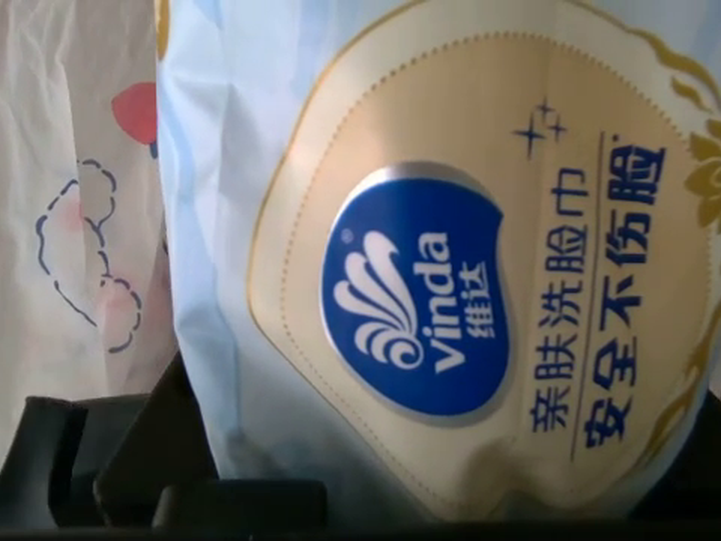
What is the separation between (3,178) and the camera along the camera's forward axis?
17.3 centimetres

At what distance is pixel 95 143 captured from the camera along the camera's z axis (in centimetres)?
18.9

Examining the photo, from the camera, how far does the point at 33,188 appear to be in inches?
7.01

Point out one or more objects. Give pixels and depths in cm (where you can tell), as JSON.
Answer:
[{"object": "tissue pack", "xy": [482, 271]}, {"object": "shopping bag", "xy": [45, 226], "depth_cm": 18.0}]

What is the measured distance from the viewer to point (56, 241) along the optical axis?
18.2 centimetres

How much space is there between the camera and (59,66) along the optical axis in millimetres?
182

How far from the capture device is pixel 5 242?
173mm

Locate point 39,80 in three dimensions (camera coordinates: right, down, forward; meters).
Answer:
(-0.117, -0.070, 0.177)

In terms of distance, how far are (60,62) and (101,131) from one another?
27 millimetres

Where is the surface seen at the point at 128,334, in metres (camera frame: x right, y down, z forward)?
(-0.089, 0.024, 0.186)

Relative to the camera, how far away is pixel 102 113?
192mm

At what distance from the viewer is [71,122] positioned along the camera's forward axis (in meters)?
0.18
